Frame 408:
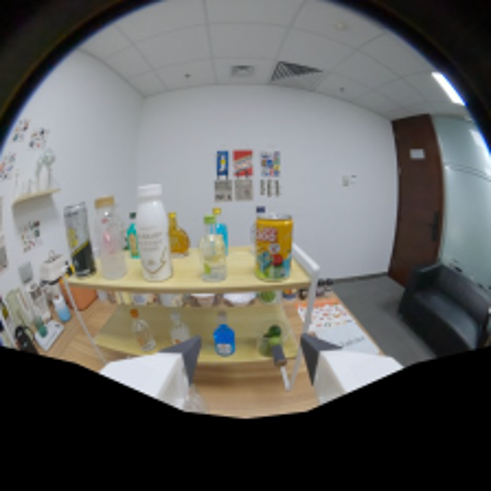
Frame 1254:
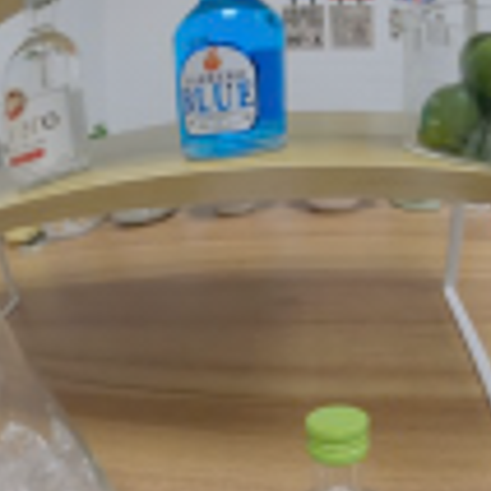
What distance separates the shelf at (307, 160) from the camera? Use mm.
I'd say 125 mm.
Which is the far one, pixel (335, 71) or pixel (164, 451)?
Looks like pixel (335, 71).
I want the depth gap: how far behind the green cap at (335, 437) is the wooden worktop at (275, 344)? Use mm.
by 205 mm
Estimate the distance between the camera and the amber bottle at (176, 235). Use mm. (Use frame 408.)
Maybe 374 mm.
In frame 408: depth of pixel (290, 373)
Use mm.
Roughly 431 mm.
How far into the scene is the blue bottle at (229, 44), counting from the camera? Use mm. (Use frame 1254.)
120 mm, roughly.
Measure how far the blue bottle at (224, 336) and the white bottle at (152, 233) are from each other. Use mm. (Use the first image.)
216 mm or so.
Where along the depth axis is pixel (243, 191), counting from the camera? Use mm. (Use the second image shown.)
124 mm.
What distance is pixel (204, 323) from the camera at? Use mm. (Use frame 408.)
Approximately 433 mm.
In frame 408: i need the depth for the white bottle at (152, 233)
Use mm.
I'd say 255 mm.
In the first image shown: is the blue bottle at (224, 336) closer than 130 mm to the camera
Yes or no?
no
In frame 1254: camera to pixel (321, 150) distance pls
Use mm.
About 138 mm from the camera.
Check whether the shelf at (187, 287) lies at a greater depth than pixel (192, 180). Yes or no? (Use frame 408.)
no
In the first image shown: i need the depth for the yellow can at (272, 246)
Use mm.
Roughly 260 mm from the viewpoint.
